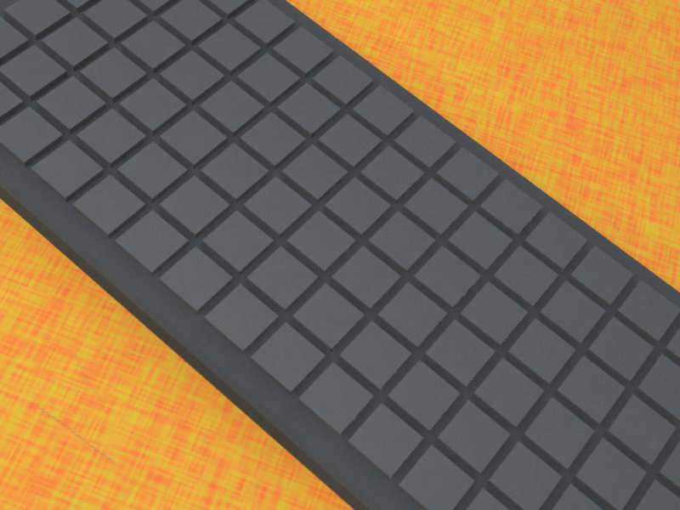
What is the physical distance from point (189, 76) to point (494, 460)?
165 mm

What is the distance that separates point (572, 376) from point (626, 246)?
71 mm

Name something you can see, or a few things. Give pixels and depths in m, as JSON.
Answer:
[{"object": "keyboard", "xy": [341, 257], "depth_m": 0.303}]

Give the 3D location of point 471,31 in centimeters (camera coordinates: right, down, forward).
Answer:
(5.4, -9.2, 38.2)

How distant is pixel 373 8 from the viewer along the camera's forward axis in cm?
38.0

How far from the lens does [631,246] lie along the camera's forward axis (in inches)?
13.42

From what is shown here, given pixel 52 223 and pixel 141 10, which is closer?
pixel 52 223

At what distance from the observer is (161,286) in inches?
11.35

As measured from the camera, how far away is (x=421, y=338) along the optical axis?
0.951 ft

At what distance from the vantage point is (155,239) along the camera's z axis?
0.960 feet

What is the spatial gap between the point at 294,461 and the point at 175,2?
17.6 cm

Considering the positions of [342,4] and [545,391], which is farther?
[342,4]

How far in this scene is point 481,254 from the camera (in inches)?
12.15

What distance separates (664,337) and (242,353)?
0.139 m

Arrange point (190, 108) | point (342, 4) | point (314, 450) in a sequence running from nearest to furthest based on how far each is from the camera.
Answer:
point (314, 450), point (190, 108), point (342, 4)

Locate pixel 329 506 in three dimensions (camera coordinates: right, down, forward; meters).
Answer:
(-0.003, 0.075, 0.277)

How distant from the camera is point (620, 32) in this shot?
0.395 m

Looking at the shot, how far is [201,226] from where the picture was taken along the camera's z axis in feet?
0.976
